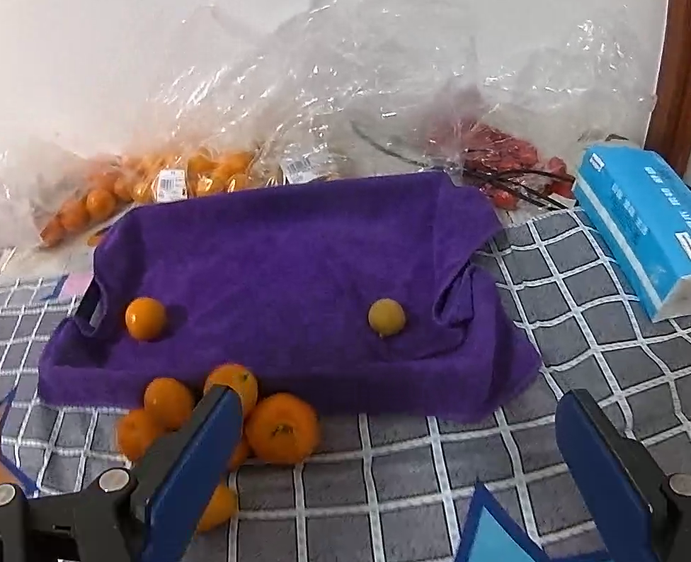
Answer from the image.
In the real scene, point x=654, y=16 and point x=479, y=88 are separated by 283 mm, point to point.
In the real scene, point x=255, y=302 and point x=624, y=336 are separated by 283 mm, point to point.
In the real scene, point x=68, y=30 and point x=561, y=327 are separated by 642 mm, point to point.
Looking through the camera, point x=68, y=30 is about 409 mm away.
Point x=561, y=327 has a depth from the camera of 287 mm.
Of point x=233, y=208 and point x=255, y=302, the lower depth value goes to point x=255, y=302.
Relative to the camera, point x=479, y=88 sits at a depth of 431 mm.
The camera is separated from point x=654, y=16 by 381 mm.
